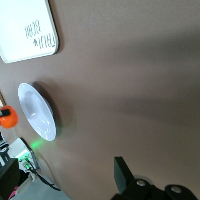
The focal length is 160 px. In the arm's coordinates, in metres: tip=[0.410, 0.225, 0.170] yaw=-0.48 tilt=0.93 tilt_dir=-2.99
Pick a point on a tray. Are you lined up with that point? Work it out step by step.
Tray: at (18, 29)
Spot straight below the gripper: (147, 95)
Error right in the image ~ -0.403 m
Error up in the image ~ 0.047 m
Image right, in the arm's axes = (cos(yaw), sin(yaw)) = (cos(-0.48), sin(-0.48)) = (0.887, -0.462)
Image up, in the arm's axes = (-sin(yaw), cos(yaw)) = (0.462, 0.887)
Move = error right * image right + error up * image up = -0.403 * (0.887, -0.462) + 0.047 * (0.462, 0.887) = (-0.336, 0.228) m
Target = tip + move = (0.410, 0.225) + (-0.336, 0.228) = (0.074, 0.453) m
Length of the move = sqrt((-0.336)**2 + 0.228**2) = 0.406 m
Lined up (within 0.02 m)? 0.406 >= 0.02, so no
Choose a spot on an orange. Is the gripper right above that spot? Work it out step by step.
Orange: at (8, 117)
Spot straight below the gripper: (147, 95)
Error right in the image ~ -0.366 m
Error up in the image ~ -0.200 m
Image right, in the arm's axes = (cos(yaw), sin(yaw)) = (cos(-0.48), sin(-0.48)) = (0.887, -0.462)
Image up, in the arm's axes = (-sin(yaw), cos(yaw)) = (0.462, 0.887)
Move = error right * image right + error up * image up = -0.366 * (0.887, -0.462) + (-0.200) * (0.462, 0.887) = (-0.417, -0.008) m
Target = tip + move = (0.410, 0.225) + (-0.417, -0.008) = (-0.007, 0.217) m
Length of the move = sqrt((-0.417)**2 + (-0.008)**2) = 0.417 m
Lined up (within 0.02 m)? 0.417 >= 0.02, so no
